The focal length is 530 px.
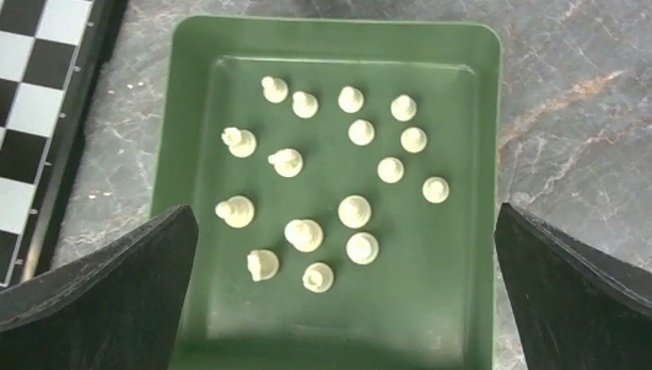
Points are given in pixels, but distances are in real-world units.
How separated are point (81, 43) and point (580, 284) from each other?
0.348 metres

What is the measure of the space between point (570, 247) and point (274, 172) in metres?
0.248

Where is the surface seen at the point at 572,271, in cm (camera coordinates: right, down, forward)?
(4.6, 1.6, 9.7)

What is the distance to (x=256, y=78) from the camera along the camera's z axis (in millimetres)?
349

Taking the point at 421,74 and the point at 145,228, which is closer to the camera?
the point at 145,228

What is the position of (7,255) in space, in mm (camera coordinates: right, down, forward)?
(-198, 43, 341)

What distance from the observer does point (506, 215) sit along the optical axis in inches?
5.42

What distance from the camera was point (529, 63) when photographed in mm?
326

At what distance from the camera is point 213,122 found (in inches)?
13.77

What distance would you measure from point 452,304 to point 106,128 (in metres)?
0.252

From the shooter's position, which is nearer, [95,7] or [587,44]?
[587,44]

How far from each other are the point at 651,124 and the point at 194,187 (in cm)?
28.5

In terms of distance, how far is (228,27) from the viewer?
1.015 ft

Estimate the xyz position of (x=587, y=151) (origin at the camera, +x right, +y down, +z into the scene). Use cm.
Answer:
(16.1, -2.0, 31.6)

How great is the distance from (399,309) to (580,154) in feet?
0.476

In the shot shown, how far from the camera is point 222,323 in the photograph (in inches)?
13.12

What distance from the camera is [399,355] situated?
316 mm

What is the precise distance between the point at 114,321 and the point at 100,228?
10.73 inches

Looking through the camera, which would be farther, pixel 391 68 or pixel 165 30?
pixel 165 30

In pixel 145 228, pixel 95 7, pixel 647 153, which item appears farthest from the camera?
pixel 95 7

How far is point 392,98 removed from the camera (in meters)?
0.336

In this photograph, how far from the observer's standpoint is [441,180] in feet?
1.057

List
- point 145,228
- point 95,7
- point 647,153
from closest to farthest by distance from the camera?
point 145,228, point 647,153, point 95,7
